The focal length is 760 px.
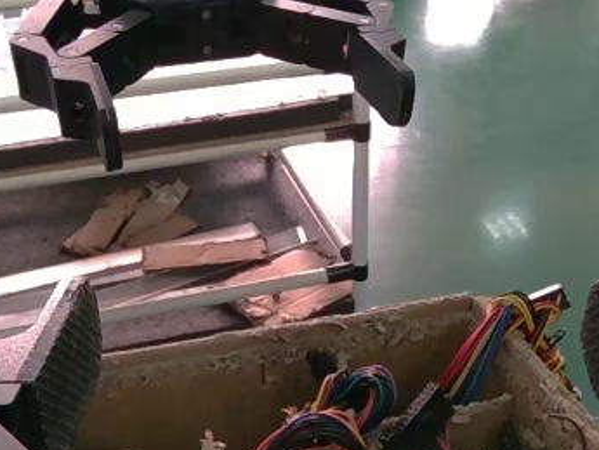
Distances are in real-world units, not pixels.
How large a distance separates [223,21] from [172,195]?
4.548ft

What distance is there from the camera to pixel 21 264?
148.1cm

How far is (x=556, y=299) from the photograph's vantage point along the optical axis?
1.519 ft

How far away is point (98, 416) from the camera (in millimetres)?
454

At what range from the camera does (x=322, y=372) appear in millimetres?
465

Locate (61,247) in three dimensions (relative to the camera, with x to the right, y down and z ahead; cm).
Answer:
(-48.5, 4.7, 153.6)

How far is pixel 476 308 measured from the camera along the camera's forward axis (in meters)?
0.48

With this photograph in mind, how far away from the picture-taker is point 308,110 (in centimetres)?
116.3

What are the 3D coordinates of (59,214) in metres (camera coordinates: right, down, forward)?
(-0.525, -0.022, 1.654)

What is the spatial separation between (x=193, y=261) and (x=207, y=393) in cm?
99.0

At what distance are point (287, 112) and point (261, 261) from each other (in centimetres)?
38.9

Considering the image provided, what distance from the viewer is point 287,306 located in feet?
4.62

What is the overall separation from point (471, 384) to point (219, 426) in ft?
0.52

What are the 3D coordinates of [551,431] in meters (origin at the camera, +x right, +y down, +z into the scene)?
(0.138, 0.114, 0.413)

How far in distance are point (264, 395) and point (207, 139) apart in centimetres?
71.1

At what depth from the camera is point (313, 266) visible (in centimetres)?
143.0

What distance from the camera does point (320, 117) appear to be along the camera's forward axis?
117.4 cm
